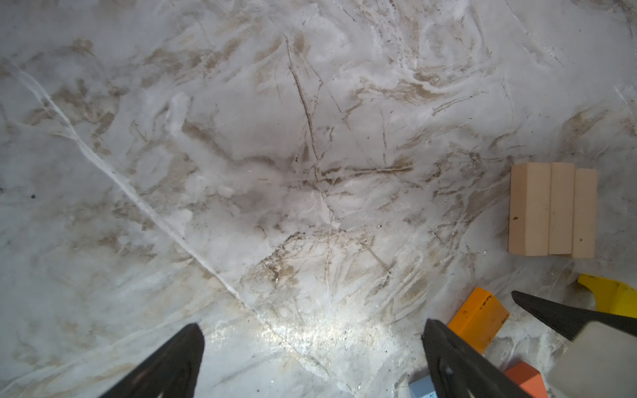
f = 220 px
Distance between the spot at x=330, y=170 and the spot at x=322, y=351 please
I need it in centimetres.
around 13.7 centimetres

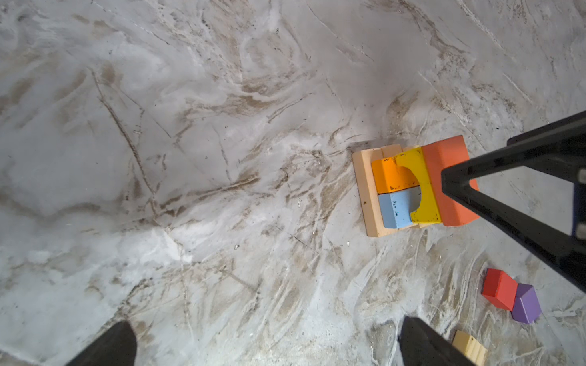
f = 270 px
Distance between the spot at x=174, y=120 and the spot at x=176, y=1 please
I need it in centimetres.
around 9.3 centimetres

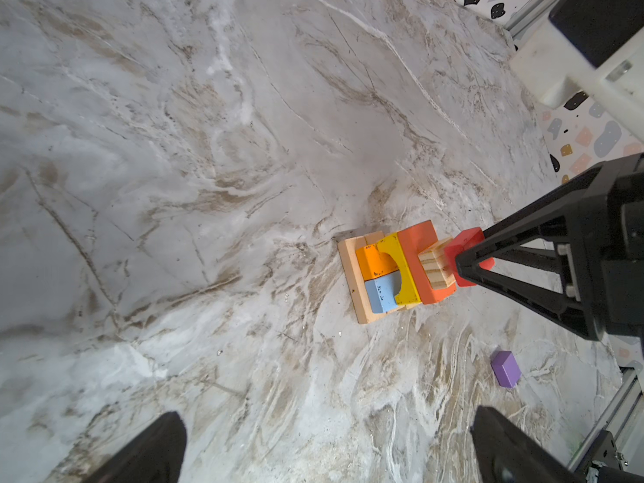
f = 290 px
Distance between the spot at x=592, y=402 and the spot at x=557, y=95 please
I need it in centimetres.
around 56.3 centimetres

